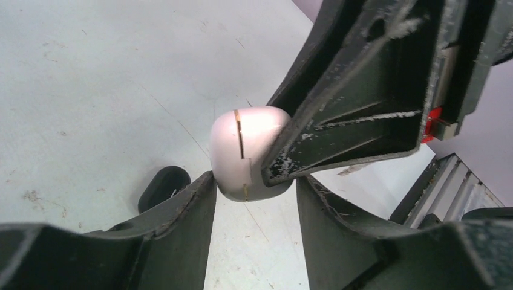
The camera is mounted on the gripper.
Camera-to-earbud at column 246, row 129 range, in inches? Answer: 4.7 inches
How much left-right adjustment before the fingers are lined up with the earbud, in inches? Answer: 0.1 inches to the left
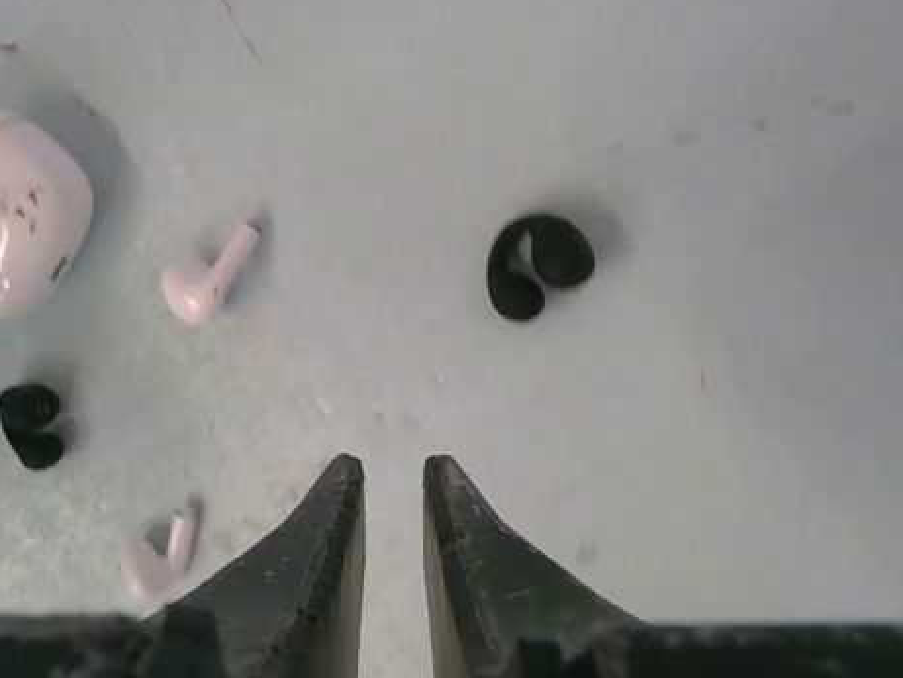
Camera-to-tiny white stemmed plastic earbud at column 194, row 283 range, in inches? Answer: 8.7 inches
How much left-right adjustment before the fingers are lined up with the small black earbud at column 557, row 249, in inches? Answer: 1.5 inches to the right
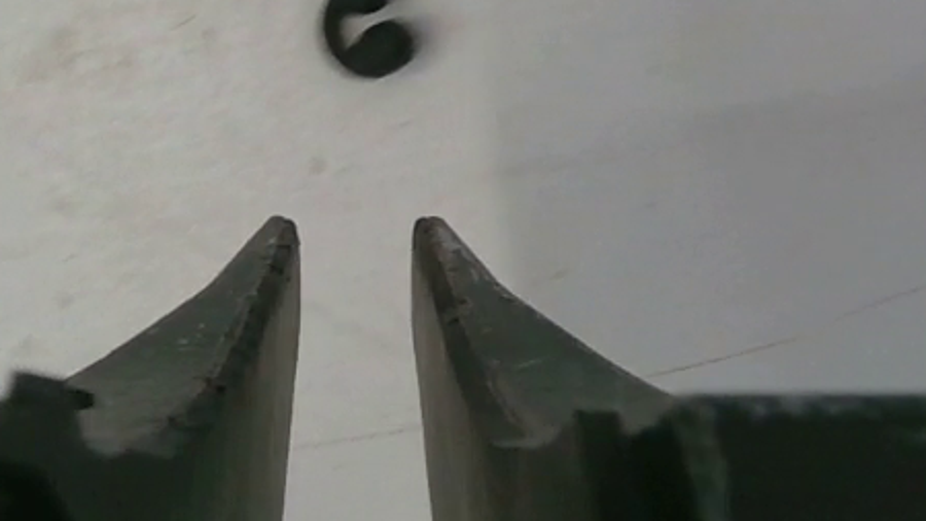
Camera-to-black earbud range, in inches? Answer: 8.7 inches
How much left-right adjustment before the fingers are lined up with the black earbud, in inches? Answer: 0.4 inches to the right
